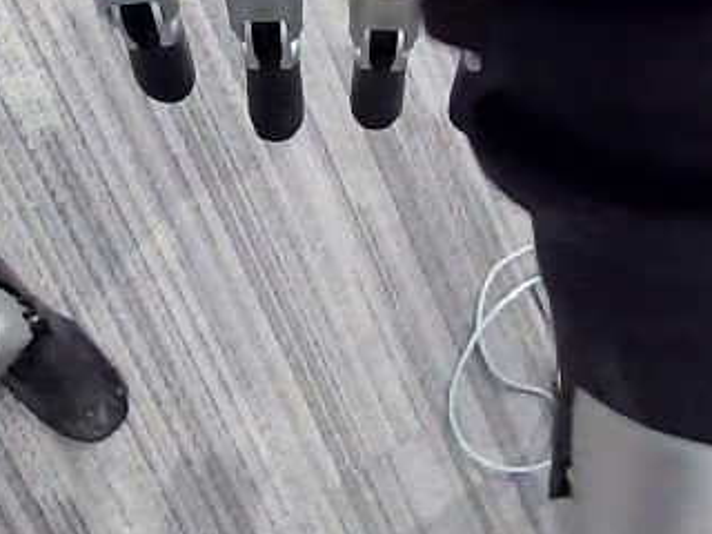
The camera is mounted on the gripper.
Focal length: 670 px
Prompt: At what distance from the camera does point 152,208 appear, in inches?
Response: About 21.8 in from the camera.

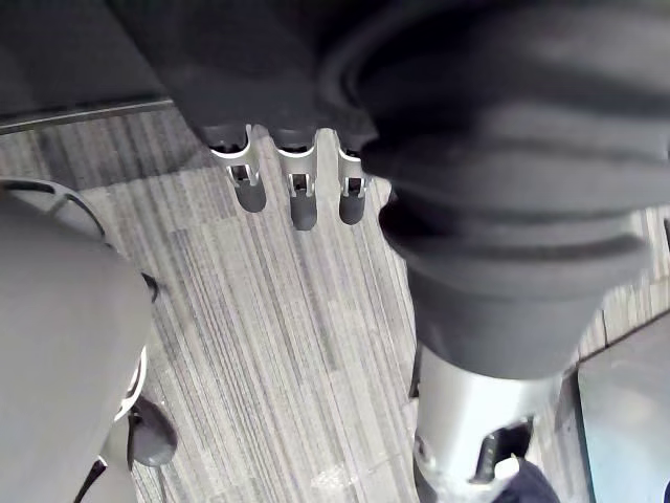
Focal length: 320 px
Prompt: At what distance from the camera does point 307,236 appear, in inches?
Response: About 23.1 in from the camera.

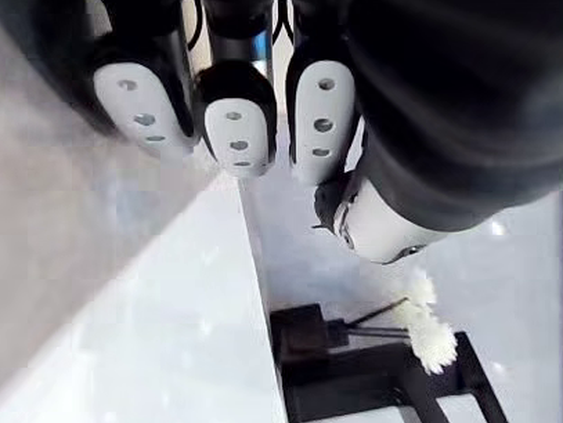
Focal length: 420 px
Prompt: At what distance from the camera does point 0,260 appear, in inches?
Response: About 3.2 in from the camera.

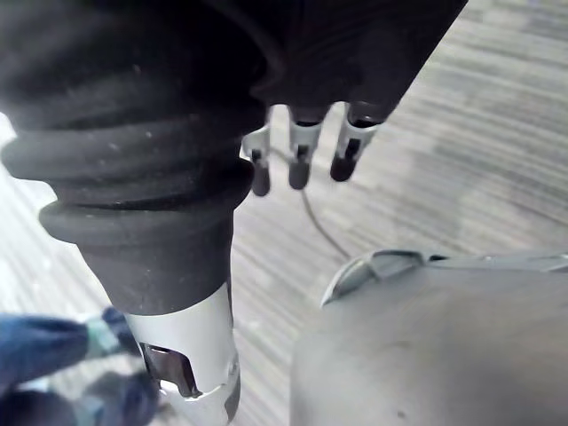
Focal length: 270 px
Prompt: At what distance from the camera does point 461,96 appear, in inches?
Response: About 21.4 in from the camera.

